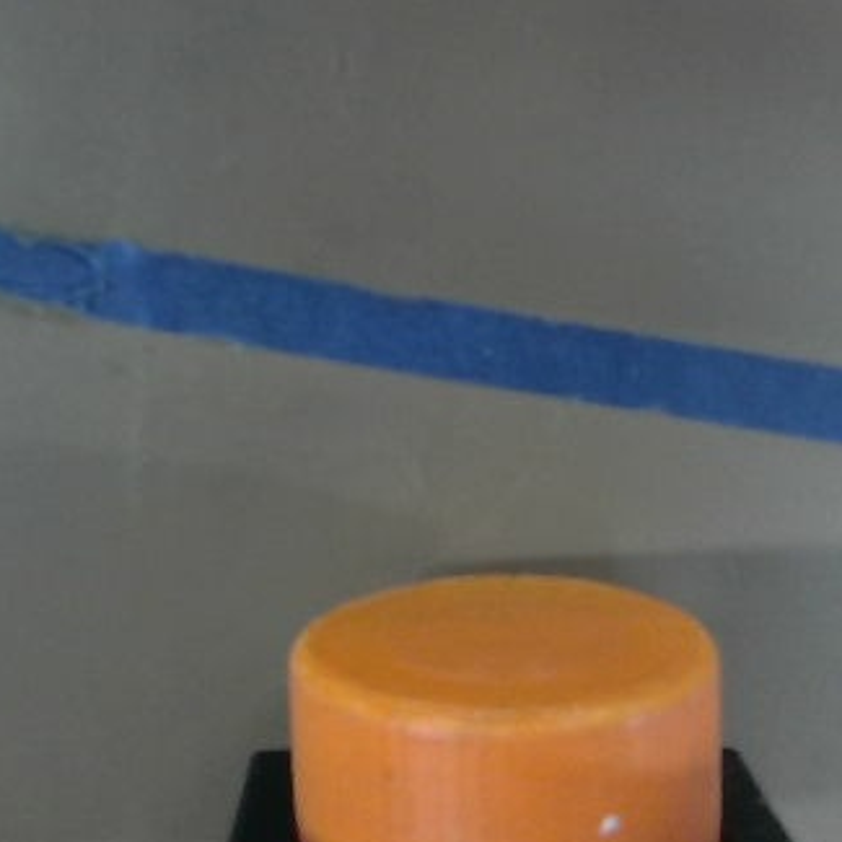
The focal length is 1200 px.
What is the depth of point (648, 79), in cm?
15.4
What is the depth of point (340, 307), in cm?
15.6
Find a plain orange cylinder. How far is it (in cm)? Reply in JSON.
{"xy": [509, 734], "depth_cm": 11.8}
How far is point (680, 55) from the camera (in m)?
0.154
